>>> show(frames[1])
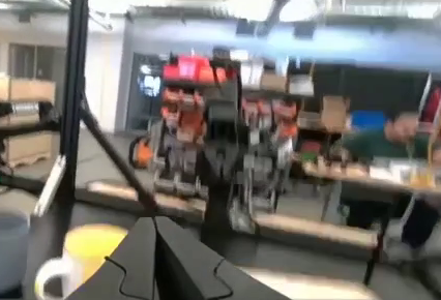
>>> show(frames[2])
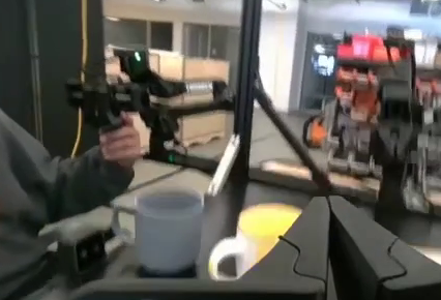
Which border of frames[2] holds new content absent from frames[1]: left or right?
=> Left.
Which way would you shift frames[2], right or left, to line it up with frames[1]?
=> Left.
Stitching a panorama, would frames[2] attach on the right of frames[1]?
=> No.
